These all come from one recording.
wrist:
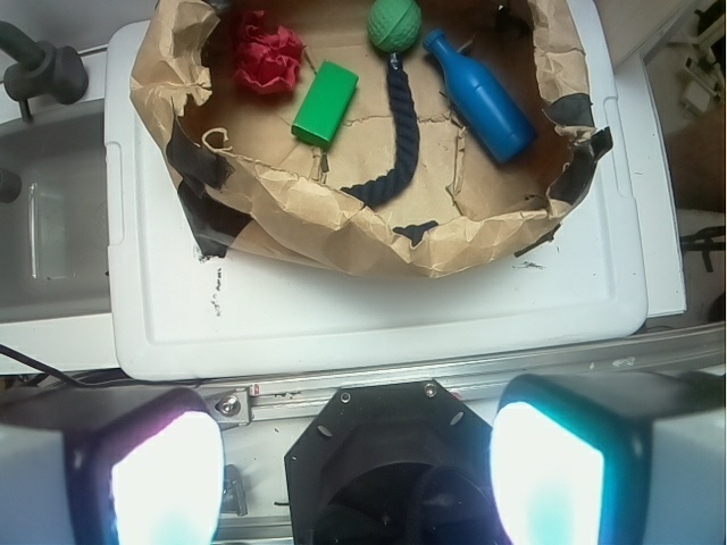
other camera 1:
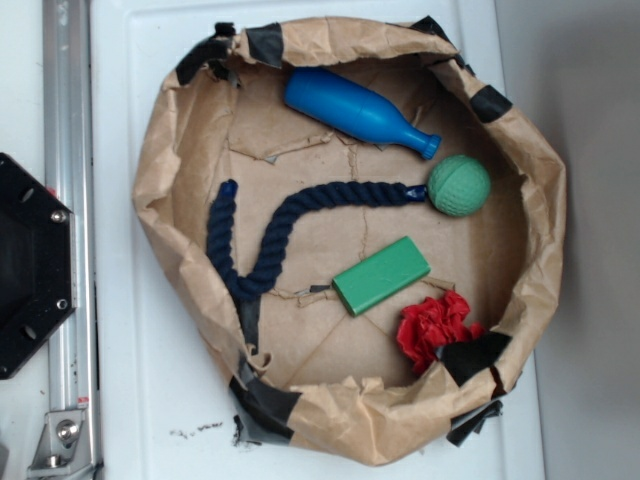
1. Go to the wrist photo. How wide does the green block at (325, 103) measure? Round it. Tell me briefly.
A gripper closing on the green block at (325, 103) needs an opening of about 3 cm.
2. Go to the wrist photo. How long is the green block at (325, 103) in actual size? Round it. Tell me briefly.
The estimated length of the green block at (325, 103) is 6 cm.
